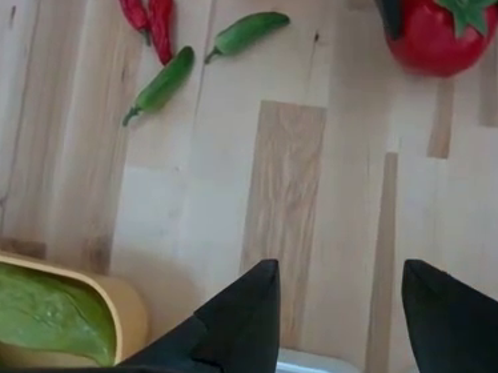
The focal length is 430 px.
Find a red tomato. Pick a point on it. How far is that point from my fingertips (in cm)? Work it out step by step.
Where the fingertips would meet: pixel (342, 282), depth: about 11.0 cm
Red tomato: pixel (436, 53), depth: about 25.6 cm
Forward = object depth - fingertip depth = 25.6 - 11.0 = 14.6 cm
Right of the fingertips: about 7.0 cm
Down from the fingertips: about -11.0 cm
Straight-line distance = sqrt(forward^2 + right^2 + down^2) = sqrt(14.6^2 + 7.0^2 + (-11.0)^2) = 19.6 cm
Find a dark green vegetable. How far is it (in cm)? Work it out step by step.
Position in the image: (258, 24)
Edges: (211, 52), (279, 13)
Size in the image = sqrt((279 - 211)^2 + (52 - 13)^2) = 78 px
Physical size: about 5.4 cm
Depth = focal length * physical size / size in the image = 430 * 5.4 / 78 = 29.8 cm
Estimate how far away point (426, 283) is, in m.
0.090
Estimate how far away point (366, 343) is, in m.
0.291
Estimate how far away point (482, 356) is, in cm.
6.8
